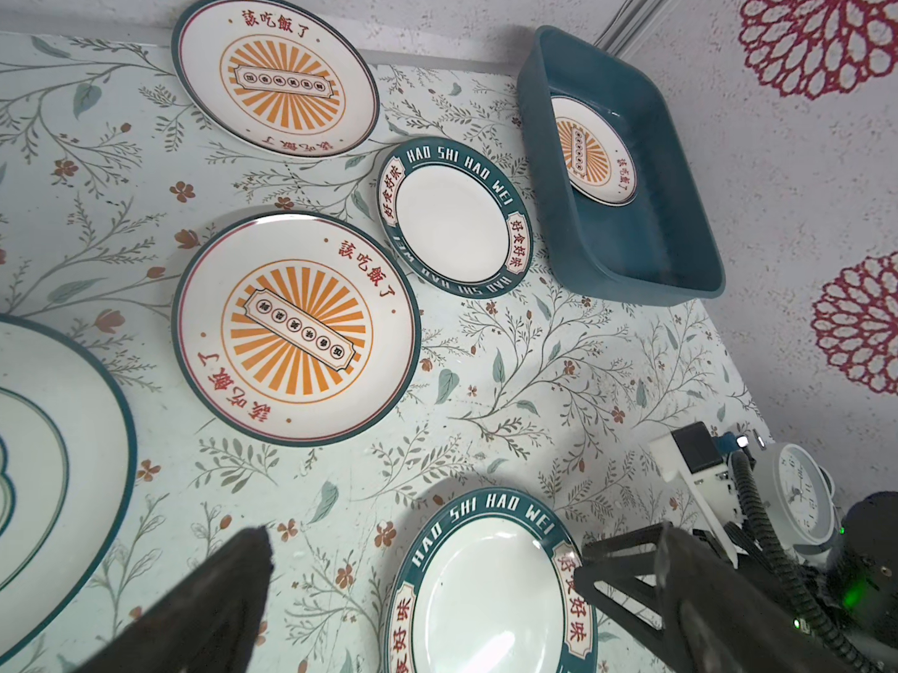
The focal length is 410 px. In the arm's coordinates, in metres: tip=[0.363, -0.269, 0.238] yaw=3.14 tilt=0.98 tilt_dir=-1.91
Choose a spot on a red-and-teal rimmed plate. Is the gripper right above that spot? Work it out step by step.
Red-and-teal rimmed plate: at (297, 334)
Going straight down, the gripper lands at: (304, 535)
Error right in the picture ≈ -0.026 m
Error up in the picture ≈ 0.132 m
Picture right, in the arm's axes = (cos(yaw), sin(yaw)) = (cos(3.14), sin(3.14)) = (-1.000, 0.002)
Picture up, in the arm's axes = (-sin(yaw), cos(yaw)) = (-0.002, -1.000)
Move = error right · picture right + error up · picture up = -0.026 · (-1.000, 0.002) + 0.132 · (-0.002, -1.000) = (0.026, -0.132) m
New position = tip + move = (0.363, -0.269) + (0.026, -0.132) = (0.389, -0.401) m
Distance to move = √(0.026² + (-0.132)²) = 0.135 m
Lined up (within 0.02 m)? 0.135 ≥ 0.02, so no
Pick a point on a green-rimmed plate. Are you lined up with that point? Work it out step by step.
Green-rimmed plate: at (449, 203)
Going straight down, the gripper lands at: (304, 535)
Error right in the picture ≈ 0.106 m
Error up in the picture ≈ 0.302 m
Picture right, in the arm's axes = (cos(yaw), sin(yaw)) = (cos(3.14), sin(3.14)) = (-1.000, 0.002)
Picture up, in the arm's axes = (-sin(yaw), cos(yaw)) = (-0.002, -1.000)
Move = error right · picture right + error up · picture up = 0.106 · (-1.000, 0.002) + 0.302 · (-0.002, -1.000) = (-0.107, -0.302) m
New position = tip + move = (0.363, -0.269) + (-0.107, -0.302) = (0.256, -0.571) m
Distance to move = √((-0.107)² + (-0.302)²) = 0.320 m
Lined up (within 0.02 m)? 0.320 ≥ 0.02, so no
